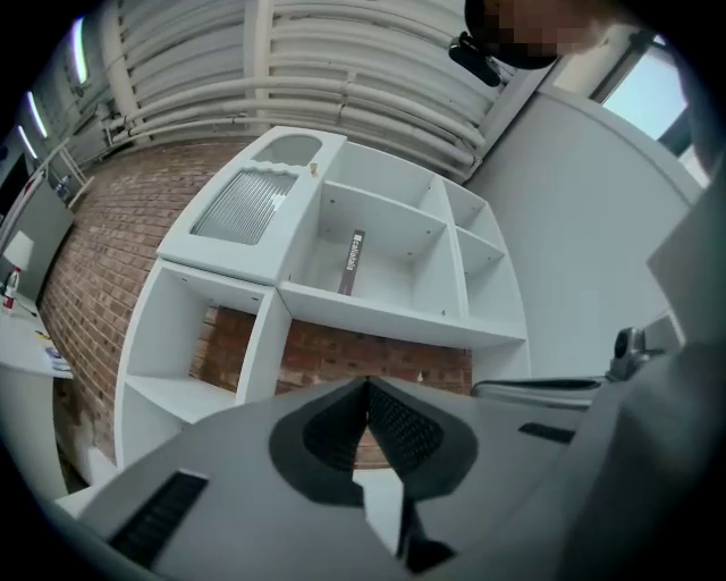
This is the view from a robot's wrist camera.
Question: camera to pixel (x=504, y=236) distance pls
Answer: 896 mm

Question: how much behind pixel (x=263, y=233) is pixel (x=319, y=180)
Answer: 91 mm

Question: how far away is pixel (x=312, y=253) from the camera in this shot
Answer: 583 mm

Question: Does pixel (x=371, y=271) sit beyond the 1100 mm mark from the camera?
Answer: Nope

